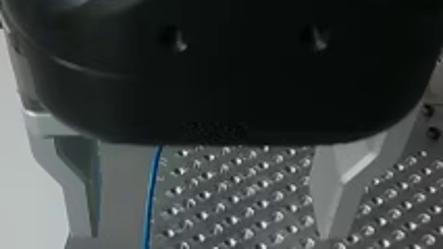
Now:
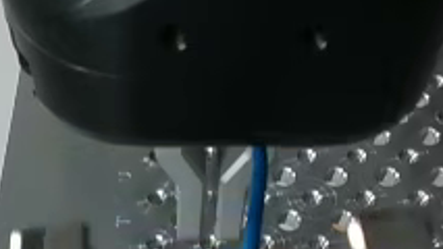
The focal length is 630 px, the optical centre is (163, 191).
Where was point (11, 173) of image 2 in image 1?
out of view
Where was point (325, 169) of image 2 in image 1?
out of view
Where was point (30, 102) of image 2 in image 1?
[80, 233]
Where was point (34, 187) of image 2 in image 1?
out of view
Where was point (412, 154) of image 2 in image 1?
out of view
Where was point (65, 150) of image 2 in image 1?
out of view
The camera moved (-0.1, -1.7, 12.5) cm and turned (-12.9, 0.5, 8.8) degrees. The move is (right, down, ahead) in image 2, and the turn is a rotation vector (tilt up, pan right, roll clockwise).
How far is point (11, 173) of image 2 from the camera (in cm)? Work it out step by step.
In image 1: out of view, so can't triangulate
Depth by eye ~ 25.2 cm
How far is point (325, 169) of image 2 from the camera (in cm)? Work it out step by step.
In image 1: out of view, so can't triangulate
Depth by eye ~ 25.0 cm
